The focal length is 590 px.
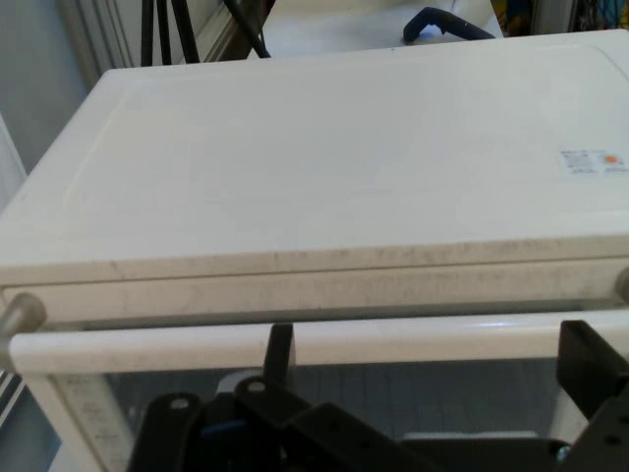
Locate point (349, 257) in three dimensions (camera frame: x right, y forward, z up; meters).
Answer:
(0.020, 0.351, -0.013)

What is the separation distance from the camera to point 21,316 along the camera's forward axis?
1.164 ft

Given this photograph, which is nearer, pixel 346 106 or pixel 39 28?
pixel 346 106

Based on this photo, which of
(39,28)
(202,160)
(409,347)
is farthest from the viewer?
(39,28)

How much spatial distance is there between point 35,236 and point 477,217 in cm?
27.5

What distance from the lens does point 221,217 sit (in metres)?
0.382

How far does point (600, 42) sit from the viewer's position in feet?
1.759

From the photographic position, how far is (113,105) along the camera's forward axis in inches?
20.98

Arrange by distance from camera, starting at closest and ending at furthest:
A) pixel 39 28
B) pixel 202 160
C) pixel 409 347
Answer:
pixel 409 347, pixel 202 160, pixel 39 28

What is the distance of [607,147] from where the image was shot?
1.306 ft

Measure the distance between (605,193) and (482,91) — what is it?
15.9 centimetres

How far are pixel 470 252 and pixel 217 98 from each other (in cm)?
28.4

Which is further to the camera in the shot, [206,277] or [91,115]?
[91,115]

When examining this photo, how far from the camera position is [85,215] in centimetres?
39.6

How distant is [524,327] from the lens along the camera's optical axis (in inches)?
12.31

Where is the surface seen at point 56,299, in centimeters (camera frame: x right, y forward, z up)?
(-16.0, 37.1, -4.0)

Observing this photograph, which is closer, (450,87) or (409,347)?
(409,347)

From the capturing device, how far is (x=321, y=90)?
1.703ft

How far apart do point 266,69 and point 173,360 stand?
13.14 inches

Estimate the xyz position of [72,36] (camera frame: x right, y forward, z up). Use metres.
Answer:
(-0.455, 1.125, 0.372)

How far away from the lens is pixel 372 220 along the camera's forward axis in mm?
365

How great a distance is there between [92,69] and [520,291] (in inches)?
41.61

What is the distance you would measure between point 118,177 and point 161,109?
110 millimetres
